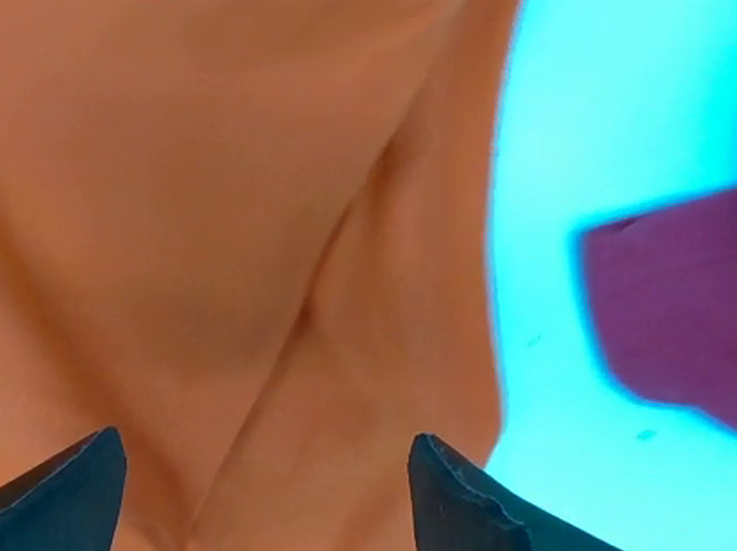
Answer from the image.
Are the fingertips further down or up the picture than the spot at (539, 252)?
down
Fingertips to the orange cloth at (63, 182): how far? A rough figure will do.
roughly 0.12 m
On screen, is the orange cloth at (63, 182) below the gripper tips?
no
